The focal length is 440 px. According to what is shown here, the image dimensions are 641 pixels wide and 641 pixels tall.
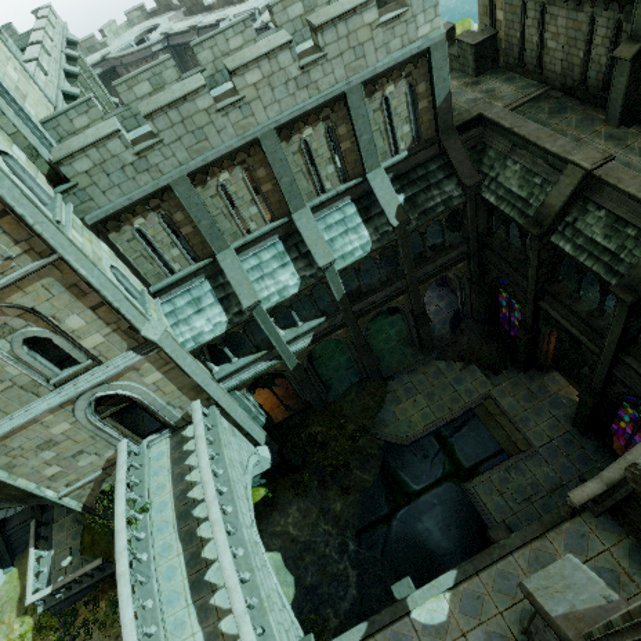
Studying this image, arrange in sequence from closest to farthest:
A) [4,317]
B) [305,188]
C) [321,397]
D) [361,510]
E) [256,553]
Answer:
[4,317], [256,553], [305,188], [361,510], [321,397]

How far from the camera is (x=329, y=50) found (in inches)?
500

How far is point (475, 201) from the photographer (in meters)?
17.7

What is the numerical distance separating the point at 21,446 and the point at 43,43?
18355 millimetres

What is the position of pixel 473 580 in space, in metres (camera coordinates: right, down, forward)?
(4.06, 6.90, 12.65)

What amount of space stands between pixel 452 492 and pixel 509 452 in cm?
306

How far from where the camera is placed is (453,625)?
12.3m

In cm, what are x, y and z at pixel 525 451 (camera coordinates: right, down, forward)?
(886, 555, 2006)

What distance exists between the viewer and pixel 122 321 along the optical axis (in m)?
13.7

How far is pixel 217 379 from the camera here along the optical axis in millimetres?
19011

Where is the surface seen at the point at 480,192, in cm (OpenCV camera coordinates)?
(630, -513, 1736)

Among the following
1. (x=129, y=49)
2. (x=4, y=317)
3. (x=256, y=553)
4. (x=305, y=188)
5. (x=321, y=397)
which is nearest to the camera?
(x=4, y=317)

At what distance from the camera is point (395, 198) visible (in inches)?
652

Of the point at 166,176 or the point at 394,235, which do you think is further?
the point at 394,235

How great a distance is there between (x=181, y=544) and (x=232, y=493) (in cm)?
225

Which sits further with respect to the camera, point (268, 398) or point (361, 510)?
point (268, 398)

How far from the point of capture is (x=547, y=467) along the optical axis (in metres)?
19.4

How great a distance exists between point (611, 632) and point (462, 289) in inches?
749

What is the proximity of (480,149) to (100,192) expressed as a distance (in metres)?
14.1

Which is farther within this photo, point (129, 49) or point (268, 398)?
point (129, 49)

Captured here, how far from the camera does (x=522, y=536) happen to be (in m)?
12.9

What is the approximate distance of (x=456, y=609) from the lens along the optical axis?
12.4m

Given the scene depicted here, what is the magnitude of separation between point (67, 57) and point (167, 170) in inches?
617
